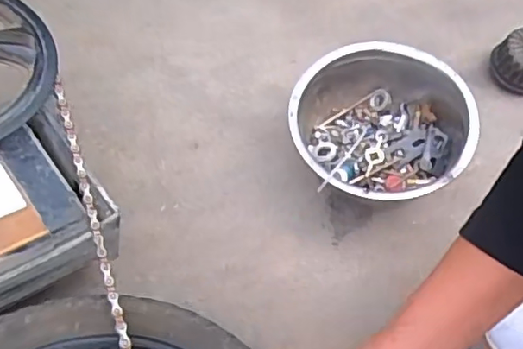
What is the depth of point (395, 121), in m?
0.567
